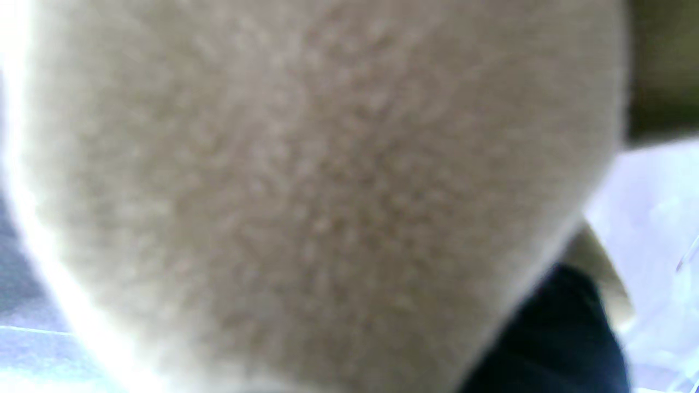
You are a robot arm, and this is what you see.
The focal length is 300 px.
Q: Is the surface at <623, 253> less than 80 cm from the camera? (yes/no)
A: Yes.
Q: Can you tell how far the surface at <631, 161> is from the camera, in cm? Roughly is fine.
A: About 41 cm.
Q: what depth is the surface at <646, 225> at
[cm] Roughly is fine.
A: About 47 cm.
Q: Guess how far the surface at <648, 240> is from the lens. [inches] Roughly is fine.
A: About 19 in.
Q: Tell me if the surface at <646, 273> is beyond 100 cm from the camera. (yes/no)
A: No.
